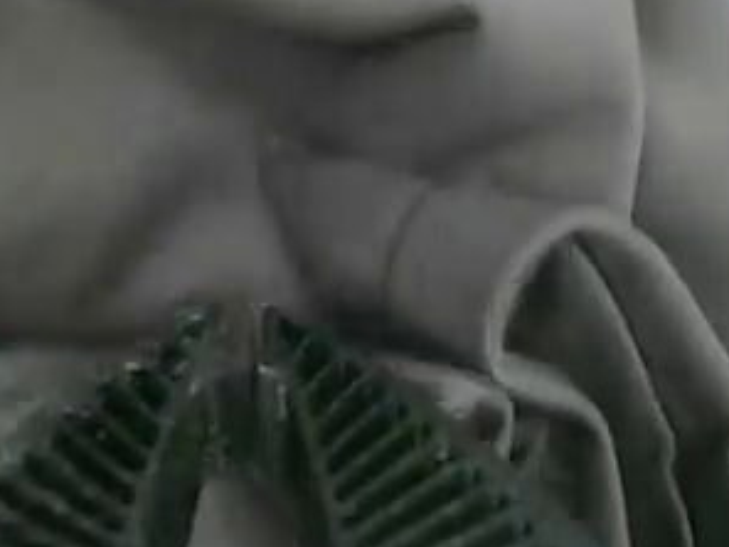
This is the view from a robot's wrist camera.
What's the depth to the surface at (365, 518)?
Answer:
roughly 10.1 cm
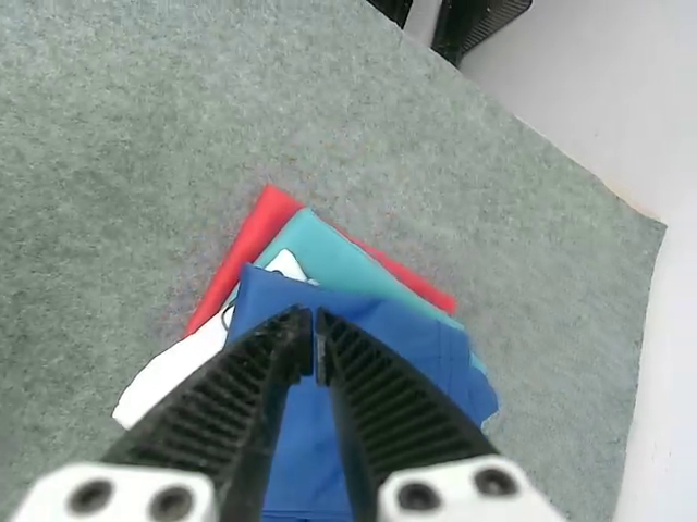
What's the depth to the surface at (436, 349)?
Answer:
roughly 30.5 cm
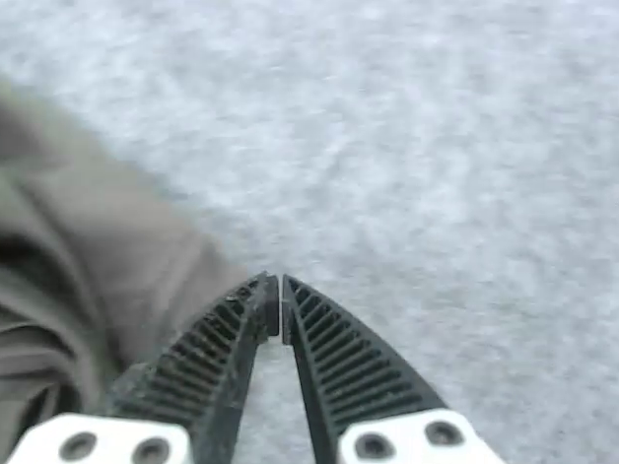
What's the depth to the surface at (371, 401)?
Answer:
roughly 8.8 cm
